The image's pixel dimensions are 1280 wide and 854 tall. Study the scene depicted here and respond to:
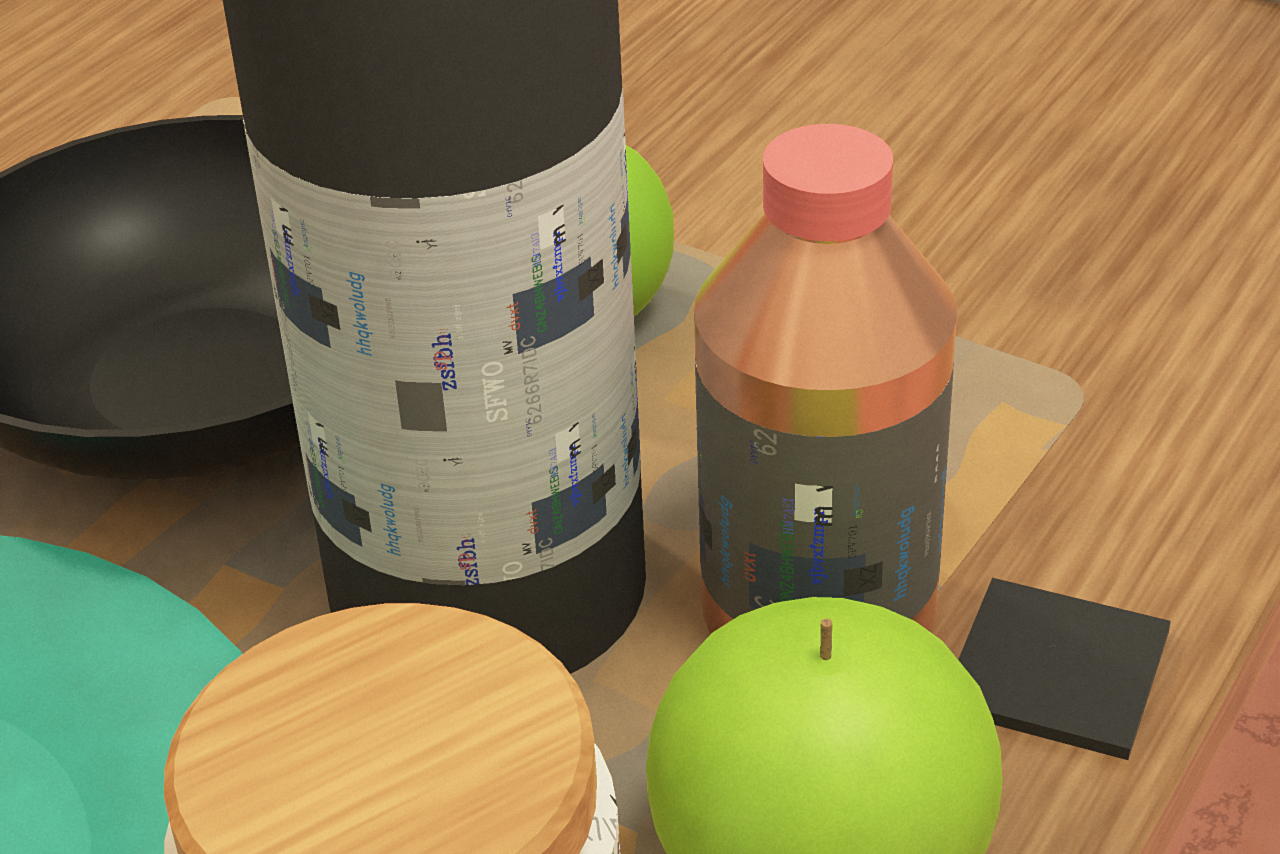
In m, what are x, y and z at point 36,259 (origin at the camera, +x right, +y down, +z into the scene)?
(-0.193, -0.054, 0.698)

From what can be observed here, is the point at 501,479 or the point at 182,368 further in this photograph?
the point at 182,368

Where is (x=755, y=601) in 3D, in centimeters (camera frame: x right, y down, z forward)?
(3.0, 4.5, 55.6)

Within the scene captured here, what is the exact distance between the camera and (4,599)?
1.924 ft

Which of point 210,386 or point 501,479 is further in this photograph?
point 210,386

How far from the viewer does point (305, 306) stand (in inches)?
19.92

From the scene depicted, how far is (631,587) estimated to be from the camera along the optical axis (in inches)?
22.92

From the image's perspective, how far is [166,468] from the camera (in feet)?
1.974

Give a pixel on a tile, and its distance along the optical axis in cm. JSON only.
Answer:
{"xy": [1064, 666], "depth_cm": 56.5}

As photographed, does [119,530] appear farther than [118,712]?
Yes

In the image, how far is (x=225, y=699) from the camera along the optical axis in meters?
0.373

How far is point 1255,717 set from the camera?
1612 mm

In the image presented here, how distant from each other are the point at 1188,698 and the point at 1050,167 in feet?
0.830

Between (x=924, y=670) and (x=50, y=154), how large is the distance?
365mm

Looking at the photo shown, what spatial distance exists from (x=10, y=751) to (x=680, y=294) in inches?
10.31

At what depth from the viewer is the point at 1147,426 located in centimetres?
64.6

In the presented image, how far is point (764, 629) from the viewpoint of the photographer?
483 millimetres

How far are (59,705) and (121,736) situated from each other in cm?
2.3
